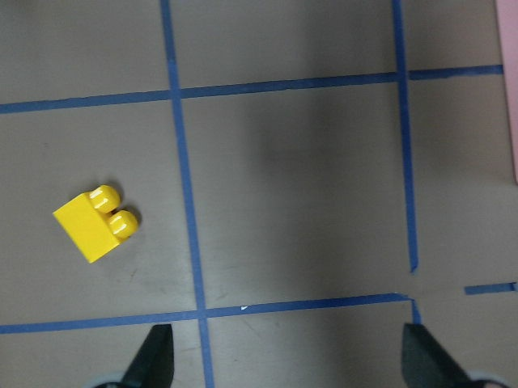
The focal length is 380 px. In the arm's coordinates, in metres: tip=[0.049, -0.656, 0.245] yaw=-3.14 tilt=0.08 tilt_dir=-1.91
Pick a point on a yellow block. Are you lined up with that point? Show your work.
Yellow block: at (95, 223)
Spot straight below the gripper: (268, 238)
Offset right in the image ≈ -0.174 m
Offset up in the image ≈ 0.023 m
Image right, in the arm's axes = (cos(yaw), sin(yaw)) = (cos(-3.14), sin(-3.14)) = (-1.000, -0.002)
Image up, in the arm's axes = (-sin(yaw), cos(yaw)) = (0.002, -1.000)
Move = offset right × image right + offset up × image up = -0.174 × (-1.000, -0.002) + 0.023 × (0.002, -1.000) = (0.174, -0.023) m
Target = tip + move = (0.049, -0.656) + (0.174, -0.023) = (0.223, -0.679) m
Length of the move = √(0.174² + (-0.023)²) = 0.176 m
Lined up (within 0.02 m)? 0.176 ≥ 0.02, so no
